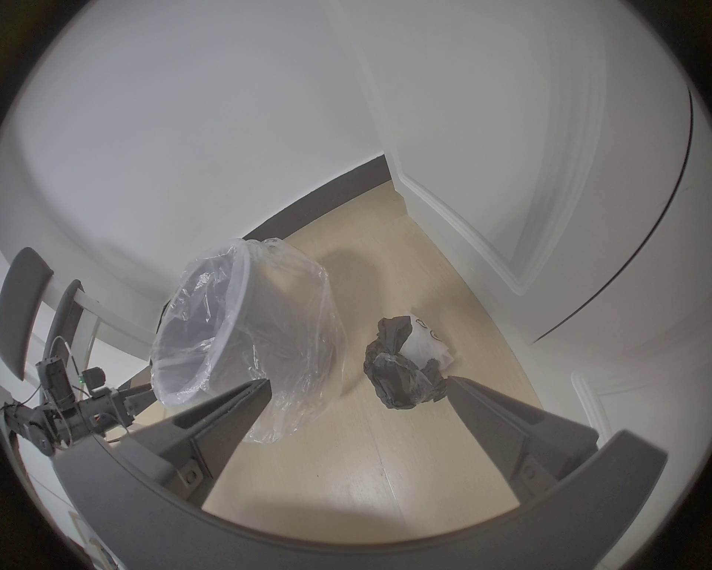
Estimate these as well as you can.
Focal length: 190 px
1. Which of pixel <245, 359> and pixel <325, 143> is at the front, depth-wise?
Should be pixel <245, 359>.
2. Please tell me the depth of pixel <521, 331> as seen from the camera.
Approximately 19.2 cm.
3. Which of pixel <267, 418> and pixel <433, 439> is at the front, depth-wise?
Pixel <267, 418>, I think.
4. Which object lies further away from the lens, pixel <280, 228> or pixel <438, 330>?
Farther: pixel <280, 228>
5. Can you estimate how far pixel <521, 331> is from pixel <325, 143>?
approx 59.9 cm
